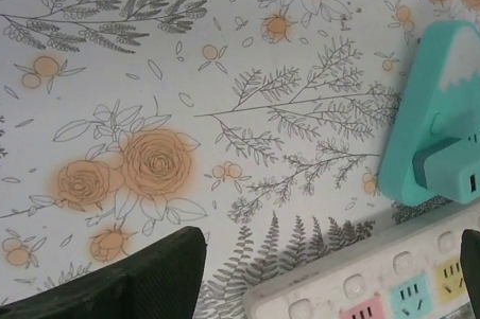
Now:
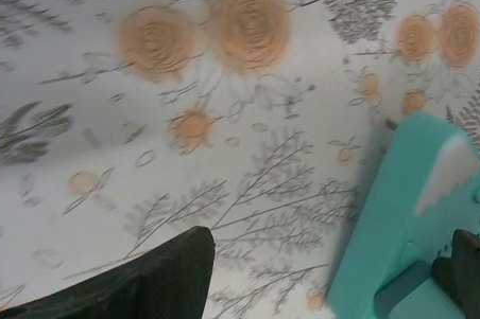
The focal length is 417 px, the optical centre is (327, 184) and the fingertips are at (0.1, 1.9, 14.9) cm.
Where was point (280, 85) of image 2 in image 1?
[337, 5]
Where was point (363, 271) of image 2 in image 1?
[404, 145]
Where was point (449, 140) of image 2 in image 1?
[462, 27]
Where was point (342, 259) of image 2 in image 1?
[387, 147]
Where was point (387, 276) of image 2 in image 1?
[422, 141]
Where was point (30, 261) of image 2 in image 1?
[176, 98]
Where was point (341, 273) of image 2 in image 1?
[387, 158]
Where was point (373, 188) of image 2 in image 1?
[409, 82]
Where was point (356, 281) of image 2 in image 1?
[398, 156]
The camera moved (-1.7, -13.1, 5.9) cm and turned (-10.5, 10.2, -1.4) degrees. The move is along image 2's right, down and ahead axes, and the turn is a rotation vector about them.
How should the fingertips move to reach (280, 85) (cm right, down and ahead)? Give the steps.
Match in image 1: (337, 5)
Lens distortion: small
Corrected for the turn = (337, 5) rotated by (10.5, -10.2, 1.4) degrees = (265, -98)
Parallax in y = -98 - 85 = -183 px
Pixels from centre = -98 - 184 = -282 px
Depth = (focal length × move down - pixels from centre × move ahead) / parallax = (417 × (-13.1) - (-282) × 5.9) / (-183) = (-5462.7 - (-1663.8)) / (-183) = -3798.9 / (-183) = 20.8 cm
Right of the camera = (x - centre x) × depth / focal length = (280 - 327) × 20.8 / 417 = -2.3 cm
Down from the camera = (y - centre y) × depth / focal length = (85 - 184) × 20.8 / 417 = -4.9 cm
Offset = (right, down, depth) - fingertips = (-2.3, -4.9, 20.8) - (0.1, 1.9, 14.9) = (-2.4, -6.8, 5.9) cm
If I closed now, would that point be between the fingertips? no
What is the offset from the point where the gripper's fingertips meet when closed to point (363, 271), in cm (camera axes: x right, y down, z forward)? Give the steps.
Match in image 1: (404, 145)
Lens distortion: small
Corrected for the turn = (404, 145) rotated by (10.5, -10.2, 1.4) degrees = (332, 68)
Parallax in y = 68 - 271 = -203 px
Pixels from centre = 68 - 184 = -116 px
Depth = (focal length × move down - pixels from centre × move ahead) / parallax = (417 × (-13.1) - (-116) × 5.9) / (-203) = (-5462.7 - (-684.4)) / (-203) = -4778.3 / (-203) = 23.5 cm
Right of the camera = (x - centre x) × depth / focal length = (363 - 327) × 23.5 / 417 = 2.0 cm
Down from the camera = (y - centre y) × depth / focal length = (271 - 184) × 23.5 / 417 = 4.9 cm
Offset = (right, down, depth) - fingertips = (2.0, 4.9, 23.5) - (0.1, 1.9, 14.9) = (1.9, 3.0, 8.6) cm
If I closed now, would that point be between the fingertips? no
